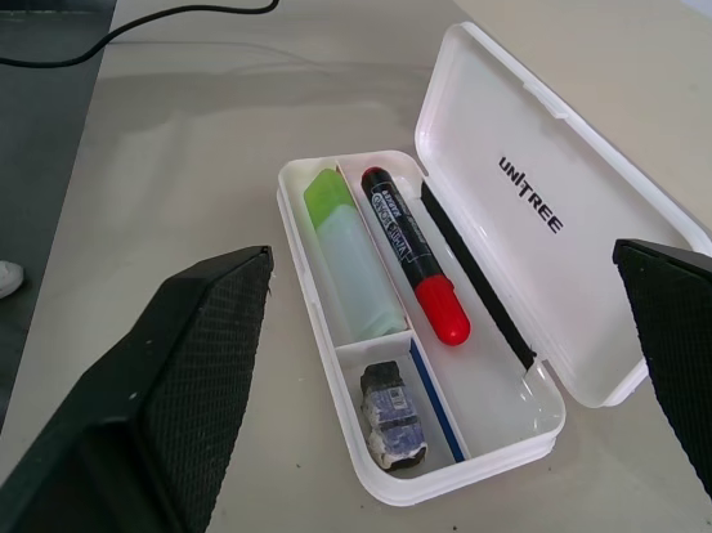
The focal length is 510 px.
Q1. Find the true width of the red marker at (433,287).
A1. 0.6 inches

